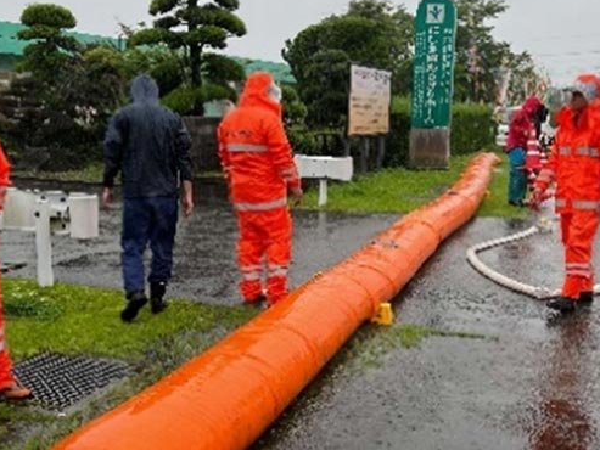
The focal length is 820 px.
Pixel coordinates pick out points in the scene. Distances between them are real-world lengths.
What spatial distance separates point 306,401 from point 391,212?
286 inches

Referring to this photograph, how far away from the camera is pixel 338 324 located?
5.03 m

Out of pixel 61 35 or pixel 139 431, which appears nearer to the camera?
pixel 139 431

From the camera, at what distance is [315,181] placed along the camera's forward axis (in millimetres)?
13781

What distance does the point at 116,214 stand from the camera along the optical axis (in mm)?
10978

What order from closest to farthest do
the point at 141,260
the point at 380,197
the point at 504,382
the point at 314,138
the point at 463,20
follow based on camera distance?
the point at 504,382, the point at 141,260, the point at 380,197, the point at 314,138, the point at 463,20

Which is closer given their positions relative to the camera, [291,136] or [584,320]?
[584,320]

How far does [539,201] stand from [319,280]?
9.17 feet

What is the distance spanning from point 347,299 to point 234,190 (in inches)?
54.7

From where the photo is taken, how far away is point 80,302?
20.6 feet

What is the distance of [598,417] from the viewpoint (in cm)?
422

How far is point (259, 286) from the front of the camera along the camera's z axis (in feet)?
20.9

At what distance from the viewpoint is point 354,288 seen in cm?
557

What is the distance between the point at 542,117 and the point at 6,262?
8303mm

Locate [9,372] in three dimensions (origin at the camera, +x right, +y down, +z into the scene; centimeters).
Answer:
(-153, 78, 430)

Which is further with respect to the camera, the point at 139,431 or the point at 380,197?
the point at 380,197

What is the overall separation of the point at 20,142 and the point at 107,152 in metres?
12.5

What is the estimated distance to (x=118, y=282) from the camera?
7.06m

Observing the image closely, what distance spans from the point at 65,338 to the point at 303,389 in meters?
1.80

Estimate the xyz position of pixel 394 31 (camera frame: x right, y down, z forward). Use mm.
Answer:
(3298, -6743, 28404)

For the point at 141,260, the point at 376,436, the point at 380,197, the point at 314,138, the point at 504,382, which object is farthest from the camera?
the point at 314,138

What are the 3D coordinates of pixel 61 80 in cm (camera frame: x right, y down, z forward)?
(-498, -301, 1709)

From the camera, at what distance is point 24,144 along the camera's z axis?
17.4 metres
